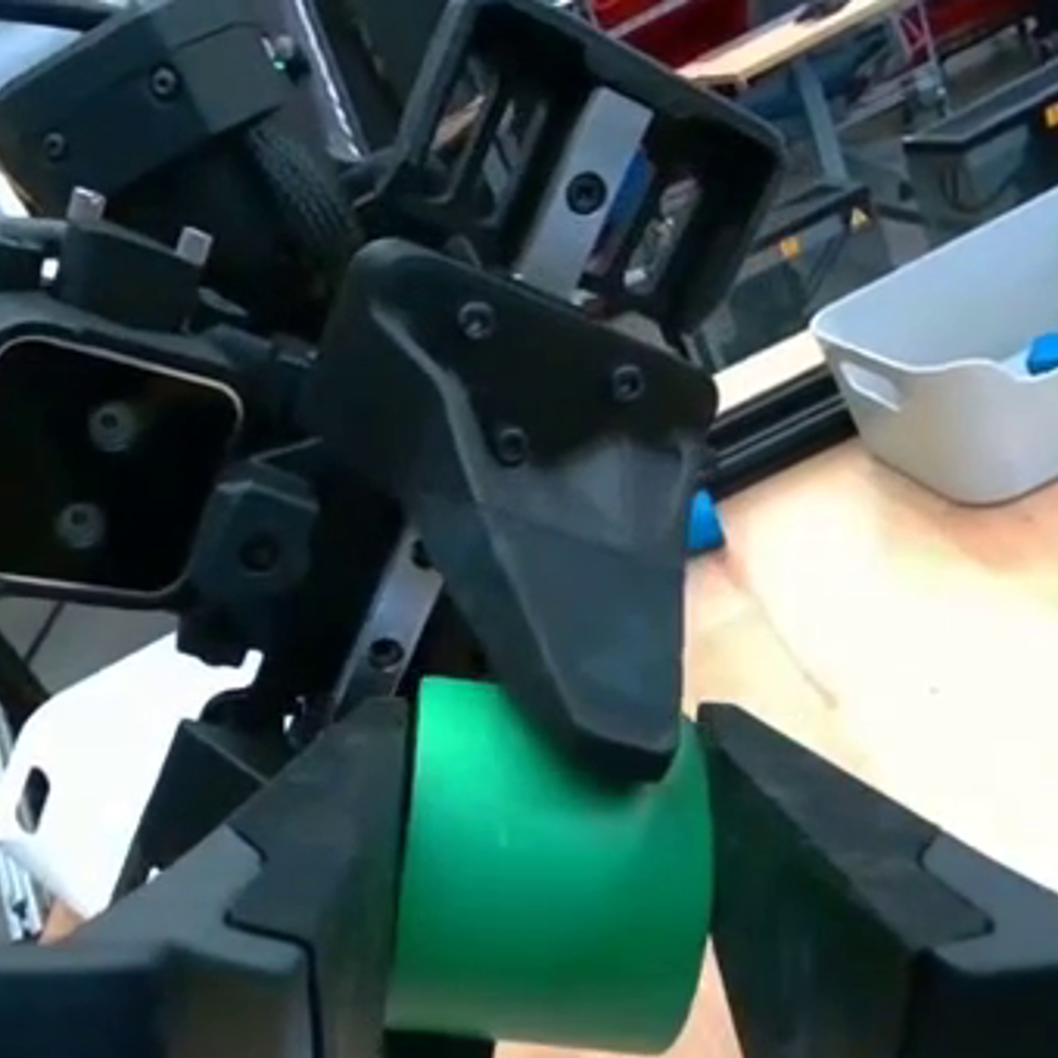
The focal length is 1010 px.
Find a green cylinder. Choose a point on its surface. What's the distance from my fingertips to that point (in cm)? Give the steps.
Where the fingertips would meet: at (555, 737), depth ~ 10.9 cm
Green cylinder: at (555, 875), depth ~ 9.2 cm
Forward = object depth - fingertip depth = 9.2 - 10.9 = -1.7 cm
Right of the fingertips ~ -0.2 cm
Down from the fingertips ~ 1.0 cm
Distance = sqrt(forward**2 + right**2 + down**2) = sqrt((-1.7)**2 + (-0.2)**2 + 1.0**2) = 2.0 cm
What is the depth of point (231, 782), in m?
0.157
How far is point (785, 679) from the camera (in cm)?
44.6
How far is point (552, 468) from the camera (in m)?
0.142
